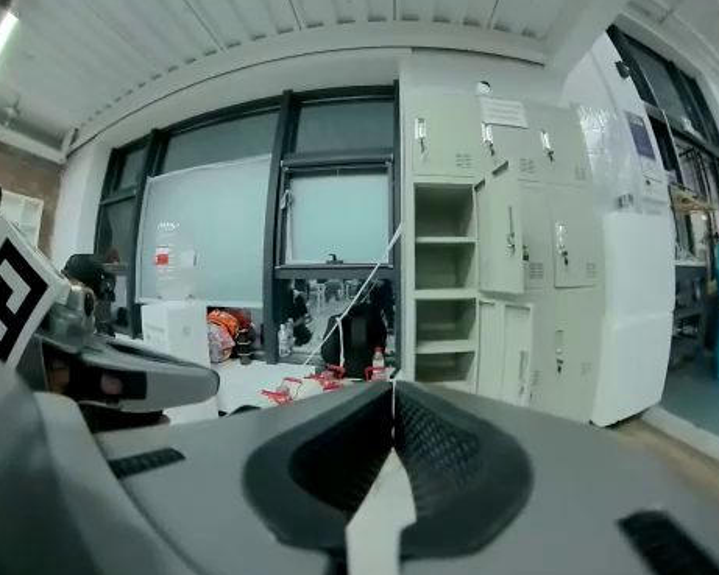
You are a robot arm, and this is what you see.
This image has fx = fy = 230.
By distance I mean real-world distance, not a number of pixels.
The direct distance between the spot at pixel <328, 164> and the spot at pixel <470, 404> works out to 5.9 feet.
In camera coordinates, the spot at pixel <328, 164> has a depth of 5.2 feet.
The straight-line distance between the spot at pixel <262, 167> and the spot at pixel <368, 357> is 5.4 feet.
The distance between the lens and the spot at pixel <262, 167> is 5.7 feet.
The spot at pixel <206, 203> is at a depth of 6.0 feet.
When the spot at pixel <368, 357> and the spot at pixel <546, 317> are compared by distance to the camera, the closer is the spot at pixel <546, 317>.
Relative to the camera, the spot at pixel <429, 371> sits at a depth of 3.9 feet.
